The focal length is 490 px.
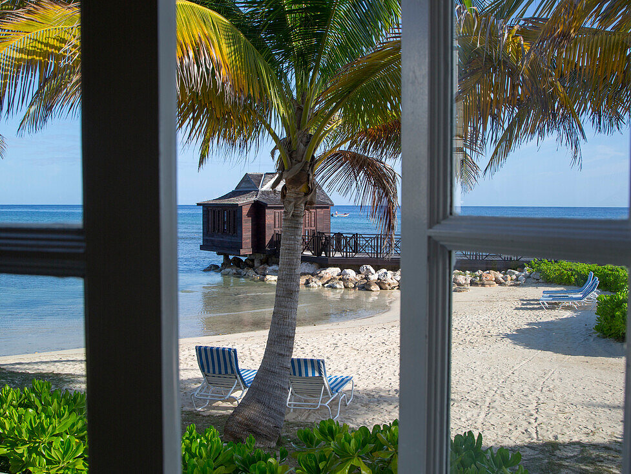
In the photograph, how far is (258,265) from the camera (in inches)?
1249

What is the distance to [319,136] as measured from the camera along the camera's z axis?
6793mm

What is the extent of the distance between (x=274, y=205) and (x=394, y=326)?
15.6 meters

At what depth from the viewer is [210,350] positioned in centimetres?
776

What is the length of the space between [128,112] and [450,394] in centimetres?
62

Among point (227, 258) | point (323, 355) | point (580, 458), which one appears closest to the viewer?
point (580, 458)

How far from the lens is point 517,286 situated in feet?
2.42

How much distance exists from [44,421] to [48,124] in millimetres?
669

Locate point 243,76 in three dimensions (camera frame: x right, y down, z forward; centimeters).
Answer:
(-65, -145, 443)

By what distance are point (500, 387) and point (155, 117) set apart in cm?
62

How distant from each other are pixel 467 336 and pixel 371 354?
37.9ft

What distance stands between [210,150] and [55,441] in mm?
5491

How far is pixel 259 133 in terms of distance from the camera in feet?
22.8

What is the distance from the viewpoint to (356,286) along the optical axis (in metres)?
24.9

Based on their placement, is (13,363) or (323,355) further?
(323,355)

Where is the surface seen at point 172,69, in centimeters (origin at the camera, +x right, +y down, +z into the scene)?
(-19, -22, 64)

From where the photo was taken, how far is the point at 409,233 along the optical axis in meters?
0.78

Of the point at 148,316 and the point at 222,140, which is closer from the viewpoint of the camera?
the point at 148,316

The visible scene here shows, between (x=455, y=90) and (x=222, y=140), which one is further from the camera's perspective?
(x=222, y=140)

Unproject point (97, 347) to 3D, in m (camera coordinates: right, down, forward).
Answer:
(-0.27, 0.14, 0.62)

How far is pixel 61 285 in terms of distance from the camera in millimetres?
641

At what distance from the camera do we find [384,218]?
8.67 m

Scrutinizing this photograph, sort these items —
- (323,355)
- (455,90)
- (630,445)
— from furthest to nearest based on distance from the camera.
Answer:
(323,355) > (455,90) > (630,445)
